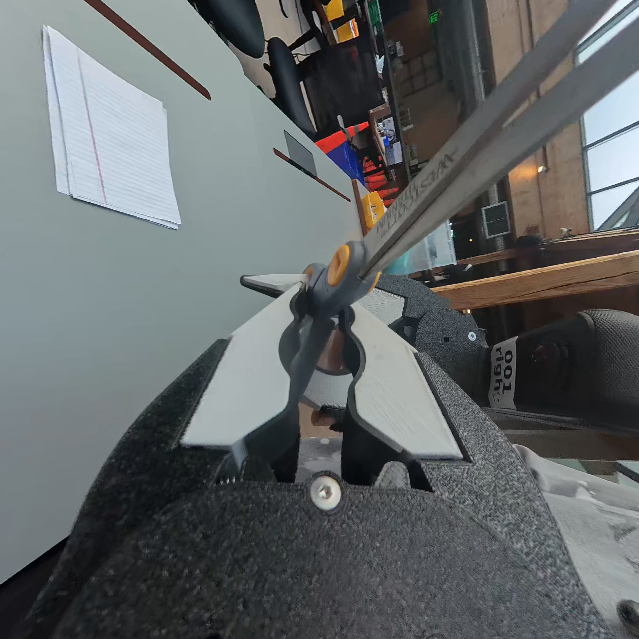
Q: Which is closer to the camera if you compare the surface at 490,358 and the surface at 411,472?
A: surface at 411,472
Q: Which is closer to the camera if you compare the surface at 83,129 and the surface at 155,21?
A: surface at 83,129
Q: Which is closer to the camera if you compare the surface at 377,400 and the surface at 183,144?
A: surface at 377,400
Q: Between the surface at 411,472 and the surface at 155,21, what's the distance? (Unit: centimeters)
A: 70.0
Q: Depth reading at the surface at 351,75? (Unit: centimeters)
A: 199.5
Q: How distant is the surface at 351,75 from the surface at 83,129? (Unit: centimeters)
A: 237.9
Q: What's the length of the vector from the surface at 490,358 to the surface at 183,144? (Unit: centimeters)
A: 53.8
